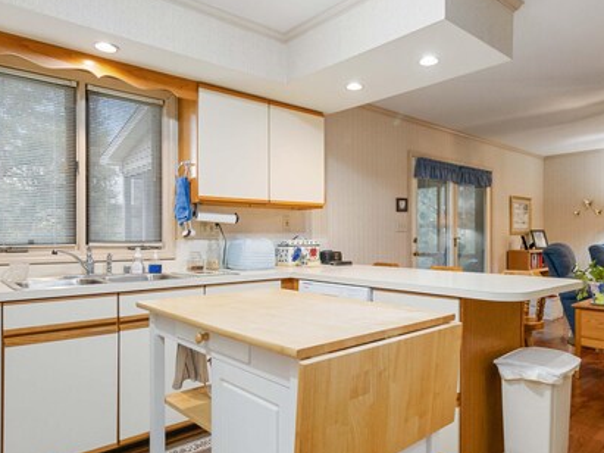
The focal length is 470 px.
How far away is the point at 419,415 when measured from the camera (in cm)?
128

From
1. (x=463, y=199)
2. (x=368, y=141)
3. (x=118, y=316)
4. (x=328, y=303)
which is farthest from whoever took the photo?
(x=463, y=199)

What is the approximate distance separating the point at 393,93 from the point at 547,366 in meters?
2.26

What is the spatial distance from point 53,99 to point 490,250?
17.6 feet

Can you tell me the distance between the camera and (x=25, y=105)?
2939mm

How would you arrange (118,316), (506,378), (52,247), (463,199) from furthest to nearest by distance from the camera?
1. (463,199)
2. (52,247)
3. (118,316)
4. (506,378)

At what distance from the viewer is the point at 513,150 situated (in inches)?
272

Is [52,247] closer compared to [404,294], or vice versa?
[404,294]

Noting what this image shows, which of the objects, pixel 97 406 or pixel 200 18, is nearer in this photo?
pixel 97 406

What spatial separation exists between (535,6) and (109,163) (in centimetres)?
290

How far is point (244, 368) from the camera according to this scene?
1.24 m

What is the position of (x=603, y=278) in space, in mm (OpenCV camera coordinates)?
(2470, 428, 3615)

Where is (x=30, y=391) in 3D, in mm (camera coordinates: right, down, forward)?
(-1287, 793, 2268)

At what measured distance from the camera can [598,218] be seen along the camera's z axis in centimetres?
686

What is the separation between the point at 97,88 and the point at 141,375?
186 centimetres

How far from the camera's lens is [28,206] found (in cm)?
293

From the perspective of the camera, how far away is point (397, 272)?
299 cm

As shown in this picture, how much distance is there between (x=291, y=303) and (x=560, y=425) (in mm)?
1480

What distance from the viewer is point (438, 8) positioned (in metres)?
2.33

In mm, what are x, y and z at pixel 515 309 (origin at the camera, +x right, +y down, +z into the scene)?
(1181, 461, 2466)

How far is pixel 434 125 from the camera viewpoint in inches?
217

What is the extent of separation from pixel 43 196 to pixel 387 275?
84.7 inches

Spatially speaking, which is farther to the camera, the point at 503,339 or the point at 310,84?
the point at 310,84
